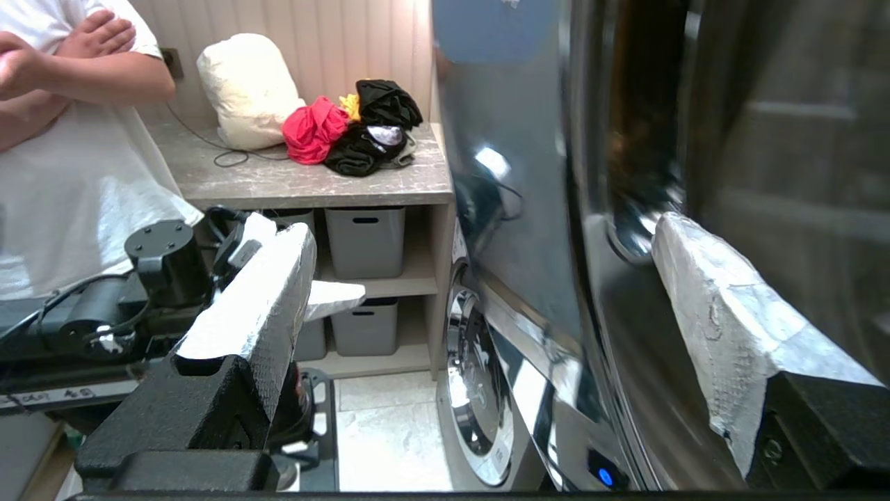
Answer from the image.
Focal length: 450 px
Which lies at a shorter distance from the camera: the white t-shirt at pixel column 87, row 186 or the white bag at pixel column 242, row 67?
The white t-shirt
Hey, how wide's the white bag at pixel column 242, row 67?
25.0 centimetres
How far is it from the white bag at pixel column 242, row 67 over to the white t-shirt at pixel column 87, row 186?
58.6 centimetres
